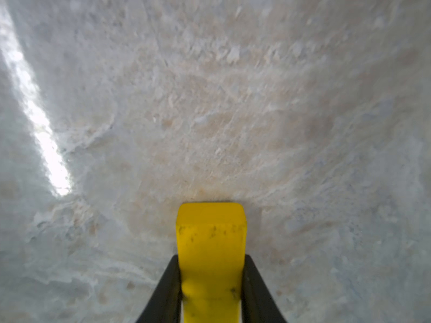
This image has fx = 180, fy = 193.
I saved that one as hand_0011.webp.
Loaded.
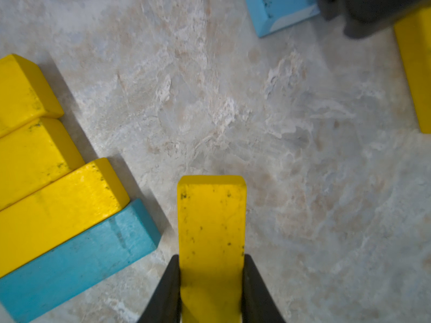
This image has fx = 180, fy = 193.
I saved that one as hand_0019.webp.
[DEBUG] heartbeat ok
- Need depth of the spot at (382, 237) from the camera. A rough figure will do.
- 14 centimeters.
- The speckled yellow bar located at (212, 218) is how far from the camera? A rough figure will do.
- 8 centimeters.
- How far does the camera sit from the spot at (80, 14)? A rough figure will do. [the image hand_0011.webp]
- 6 centimeters.
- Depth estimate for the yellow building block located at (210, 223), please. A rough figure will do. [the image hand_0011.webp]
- 8 centimeters.
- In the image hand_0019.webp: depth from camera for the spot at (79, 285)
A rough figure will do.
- 10 centimeters.
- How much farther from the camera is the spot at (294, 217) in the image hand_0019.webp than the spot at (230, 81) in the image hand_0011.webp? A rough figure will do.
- 6 centimeters.
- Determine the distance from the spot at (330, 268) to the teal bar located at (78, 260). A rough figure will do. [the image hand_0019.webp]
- 17 centimeters.
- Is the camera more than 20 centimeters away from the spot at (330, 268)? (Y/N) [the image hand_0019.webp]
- N.
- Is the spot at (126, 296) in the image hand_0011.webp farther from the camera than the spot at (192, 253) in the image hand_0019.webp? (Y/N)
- Y.
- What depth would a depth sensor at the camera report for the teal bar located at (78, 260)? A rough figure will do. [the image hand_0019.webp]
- 10 centimeters.
